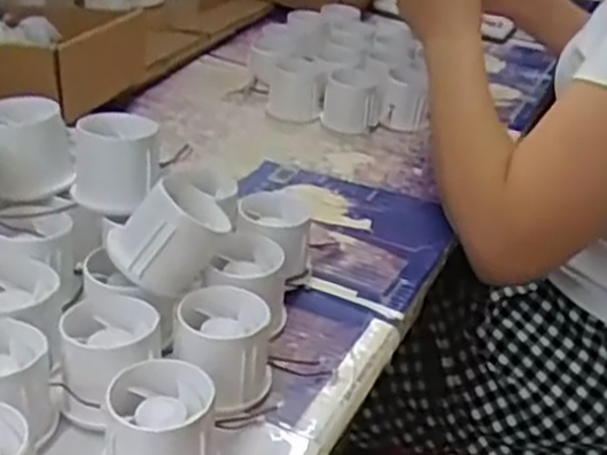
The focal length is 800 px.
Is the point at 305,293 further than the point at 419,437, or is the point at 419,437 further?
the point at 419,437

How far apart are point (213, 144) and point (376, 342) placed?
0.31 m

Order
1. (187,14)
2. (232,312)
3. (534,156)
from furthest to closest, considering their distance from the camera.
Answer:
(187,14) > (534,156) > (232,312)

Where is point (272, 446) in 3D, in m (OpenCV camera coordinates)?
(-0.017, 0.118, 0.428)

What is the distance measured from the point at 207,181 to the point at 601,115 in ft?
0.93

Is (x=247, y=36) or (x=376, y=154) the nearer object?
(x=376, y=154)

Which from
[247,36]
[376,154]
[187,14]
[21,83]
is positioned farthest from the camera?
[187,14]

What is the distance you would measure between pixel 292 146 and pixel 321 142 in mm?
35

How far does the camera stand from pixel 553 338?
748 mm

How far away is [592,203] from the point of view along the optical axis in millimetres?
574

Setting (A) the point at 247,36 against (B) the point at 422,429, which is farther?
(A) the point at 247,36

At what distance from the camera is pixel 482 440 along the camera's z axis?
76.7cm

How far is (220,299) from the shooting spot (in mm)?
457

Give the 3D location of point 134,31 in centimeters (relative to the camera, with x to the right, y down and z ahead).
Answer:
(-16.6, -19.3, 79.1)

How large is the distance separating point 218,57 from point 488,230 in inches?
18.64

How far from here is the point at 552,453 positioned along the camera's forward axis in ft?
2.49

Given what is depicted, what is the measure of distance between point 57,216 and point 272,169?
25.0 centimetres

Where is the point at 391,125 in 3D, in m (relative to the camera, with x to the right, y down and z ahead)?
(0.091, -0.105, 0.815)

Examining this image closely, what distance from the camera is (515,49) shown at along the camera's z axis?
43.36 inches

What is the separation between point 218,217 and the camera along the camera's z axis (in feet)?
1.62

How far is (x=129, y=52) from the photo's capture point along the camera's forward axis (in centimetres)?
80.1

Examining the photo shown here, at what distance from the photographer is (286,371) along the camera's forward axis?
1.530ft

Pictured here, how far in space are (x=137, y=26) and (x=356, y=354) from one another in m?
0.45
